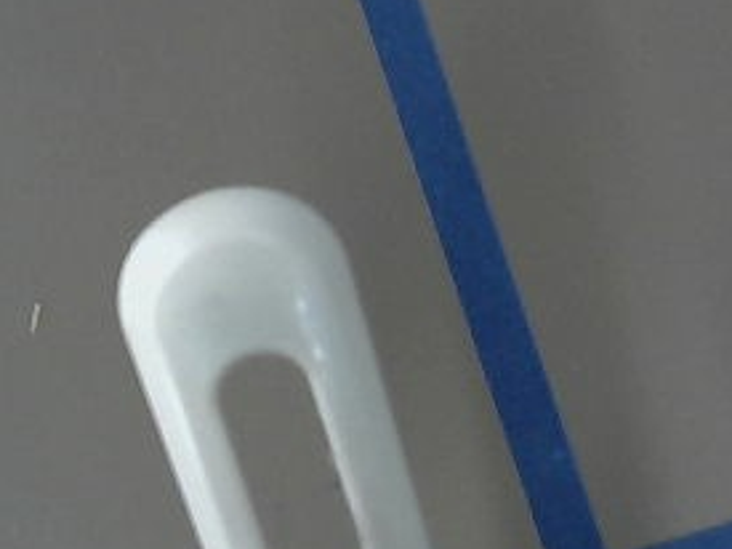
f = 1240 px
- Estimate the distance between the camera and the spot at [589, 17]. Tell me briefly.
- The spot at [589, 17] sits about 21.6cm away.
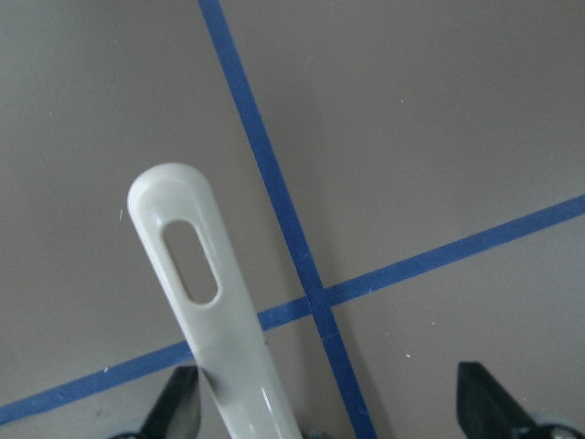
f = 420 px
- Estimate the distance between the camera and the spot at [503, 136]. Tell me briefly.
- The spot at [503, 136] sits about 21.9cm away.
